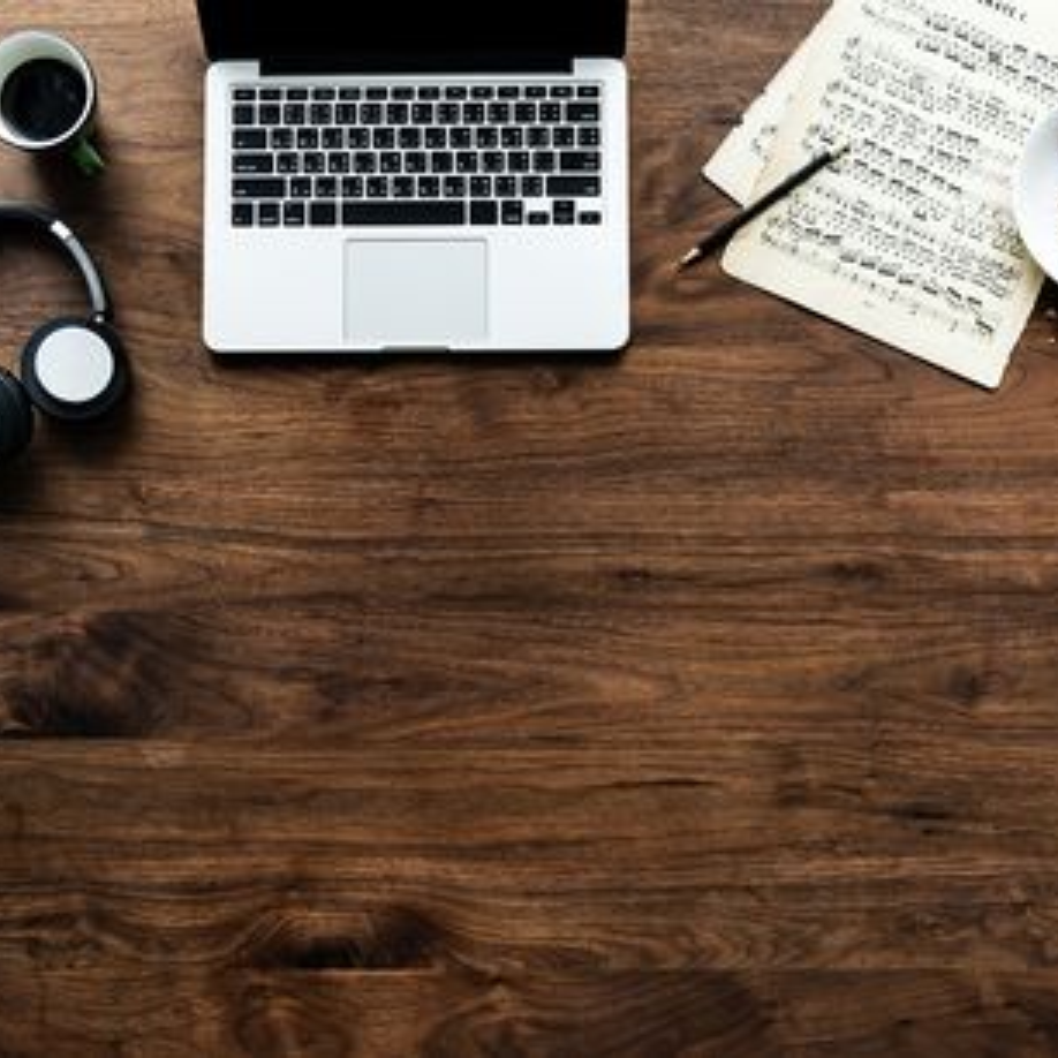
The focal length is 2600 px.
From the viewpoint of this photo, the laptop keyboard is 1.90 meters away.
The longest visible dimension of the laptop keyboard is 0.27 meters.
